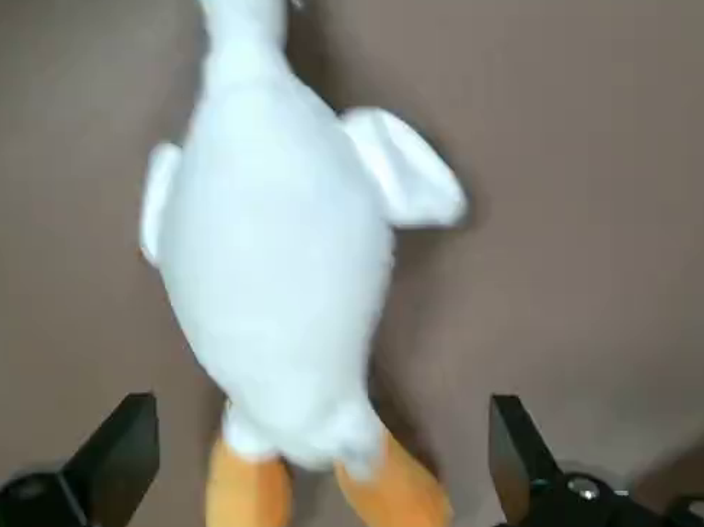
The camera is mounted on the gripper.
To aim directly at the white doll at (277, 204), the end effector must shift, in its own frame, up.
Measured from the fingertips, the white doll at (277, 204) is 86 millimeters away.
